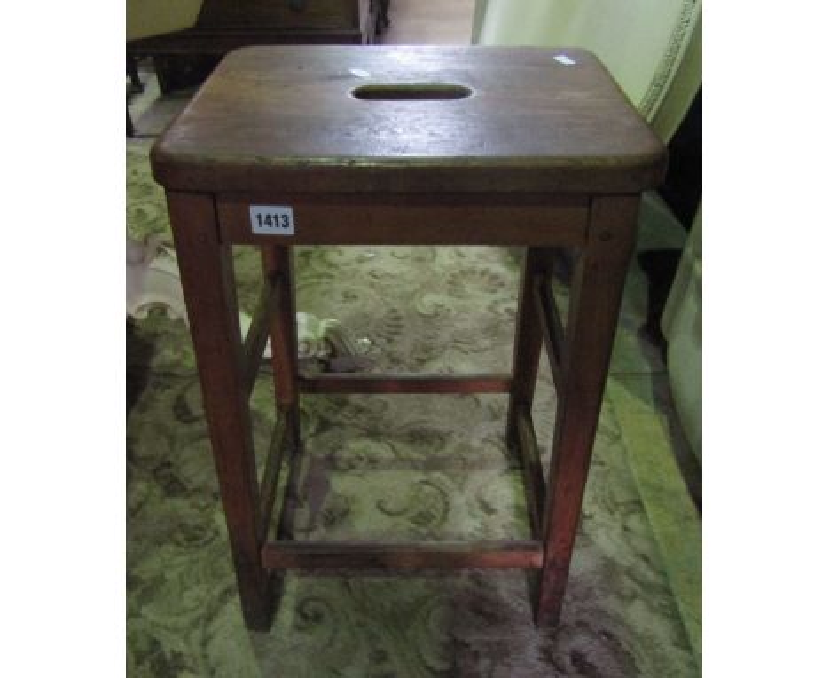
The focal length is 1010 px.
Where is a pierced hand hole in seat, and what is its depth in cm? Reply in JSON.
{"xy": [412, 93], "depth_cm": 103.3}
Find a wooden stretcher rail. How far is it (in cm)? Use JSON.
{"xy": [401, 554], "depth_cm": 109.5}
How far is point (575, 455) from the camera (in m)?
1.007
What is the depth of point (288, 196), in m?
0.853
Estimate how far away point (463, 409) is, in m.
1.505
